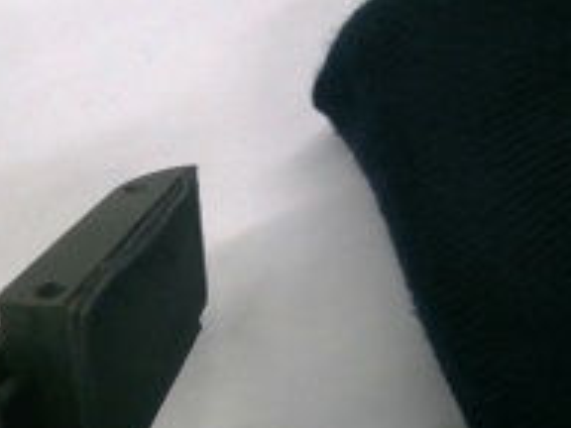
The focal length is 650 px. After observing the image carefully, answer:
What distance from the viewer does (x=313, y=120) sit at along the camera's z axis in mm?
127

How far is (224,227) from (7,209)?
41mm

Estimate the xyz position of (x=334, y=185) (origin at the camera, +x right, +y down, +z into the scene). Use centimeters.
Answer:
(1.0, -0.5, 12.2)

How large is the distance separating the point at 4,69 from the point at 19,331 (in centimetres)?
8.6

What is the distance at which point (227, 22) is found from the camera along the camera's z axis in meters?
0.14

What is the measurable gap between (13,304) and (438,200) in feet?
0.17

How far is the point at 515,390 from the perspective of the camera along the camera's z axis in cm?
8.6

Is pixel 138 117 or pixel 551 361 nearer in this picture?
pixel 551 361

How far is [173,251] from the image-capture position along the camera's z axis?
0.287 feet

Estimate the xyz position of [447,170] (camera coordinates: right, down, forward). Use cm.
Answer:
(2.3, -0.6, 8.8)

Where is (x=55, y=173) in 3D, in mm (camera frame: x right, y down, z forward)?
(-43, -8, 130)

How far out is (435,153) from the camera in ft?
0.29

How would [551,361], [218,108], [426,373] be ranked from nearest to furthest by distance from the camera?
[551,361] → [426,373] → [218,108]

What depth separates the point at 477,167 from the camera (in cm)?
8.8

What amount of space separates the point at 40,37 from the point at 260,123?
0.05 m

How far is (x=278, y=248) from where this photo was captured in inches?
4.71

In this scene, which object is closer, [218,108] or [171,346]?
[171,346]

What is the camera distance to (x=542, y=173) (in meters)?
0.09

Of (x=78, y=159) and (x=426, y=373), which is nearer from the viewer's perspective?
(x=426, y=373)

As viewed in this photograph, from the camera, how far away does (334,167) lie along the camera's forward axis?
123 mm

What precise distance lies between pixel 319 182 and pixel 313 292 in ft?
0.07

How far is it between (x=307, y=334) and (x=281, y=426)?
0.050 feet

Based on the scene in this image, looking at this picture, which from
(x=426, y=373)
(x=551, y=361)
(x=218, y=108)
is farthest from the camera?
(x=218, y=108)
